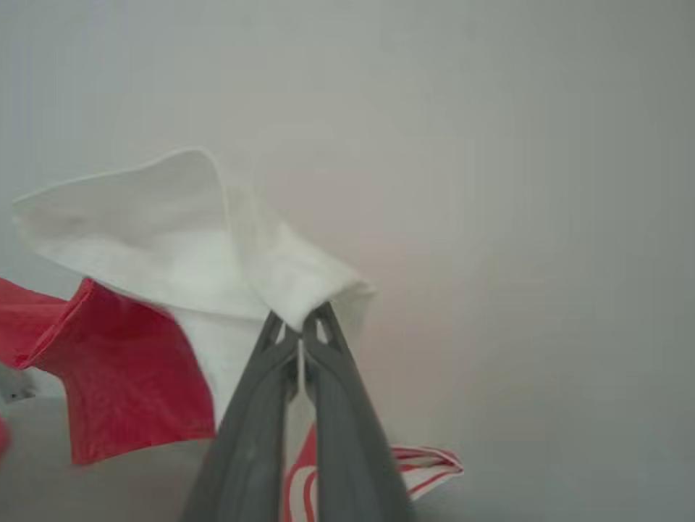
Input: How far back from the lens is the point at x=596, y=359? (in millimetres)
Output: Around 283 millimetres
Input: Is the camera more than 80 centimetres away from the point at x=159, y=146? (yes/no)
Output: No
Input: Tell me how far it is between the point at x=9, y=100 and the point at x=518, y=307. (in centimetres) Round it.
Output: Around 72 centimetres
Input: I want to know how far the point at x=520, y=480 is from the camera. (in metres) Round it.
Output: Around 0.34 metres
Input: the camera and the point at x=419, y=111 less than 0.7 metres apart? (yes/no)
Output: Yes
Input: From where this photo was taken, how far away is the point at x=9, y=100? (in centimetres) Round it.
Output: Around 46 centimetres
